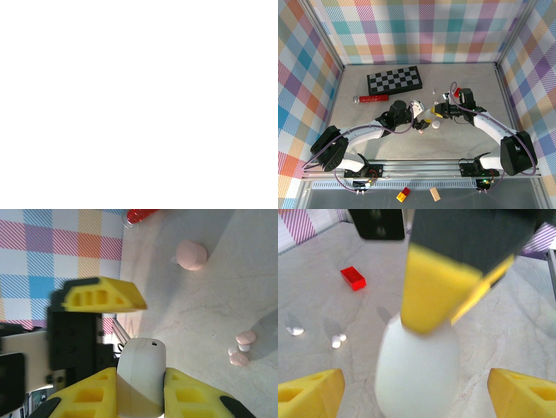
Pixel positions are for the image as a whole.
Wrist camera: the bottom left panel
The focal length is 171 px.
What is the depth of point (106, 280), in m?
0.121
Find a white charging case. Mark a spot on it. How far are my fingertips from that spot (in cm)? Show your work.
Where the fingertips would meet: at (139, 378), depth ≈ 9.3 cm
White charging case: at (140, 374), depth ≈ 8.2 cm
Ahead = object depth − fingertip depth = 8.2 − 9.3 = -1.1 cm
Right of the fingertips ≈ 0.0 cm
Down from the fingertips ≈ -0.6 cm
Straight-line distance = √(ahead² + right² + down²) = √((-1.1)² + 0.0² + (-0.6)²) = 1.3 cm
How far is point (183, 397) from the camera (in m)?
0.062
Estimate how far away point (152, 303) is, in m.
0.440
